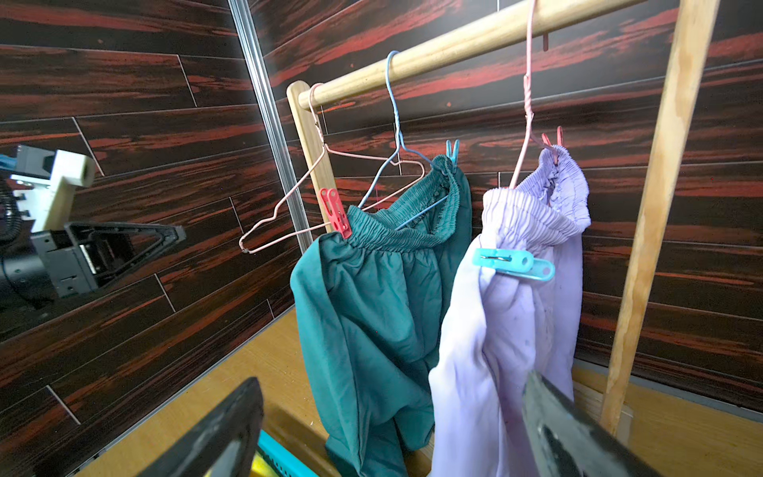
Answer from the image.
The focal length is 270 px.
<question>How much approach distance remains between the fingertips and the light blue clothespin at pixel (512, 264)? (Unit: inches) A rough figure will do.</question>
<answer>3</answer>
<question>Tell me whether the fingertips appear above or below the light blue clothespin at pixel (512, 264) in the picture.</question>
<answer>below</answer>
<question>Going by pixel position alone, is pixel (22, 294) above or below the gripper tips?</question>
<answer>above</answer>
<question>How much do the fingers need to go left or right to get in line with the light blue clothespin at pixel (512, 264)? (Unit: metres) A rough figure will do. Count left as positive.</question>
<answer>-0.08</answer>
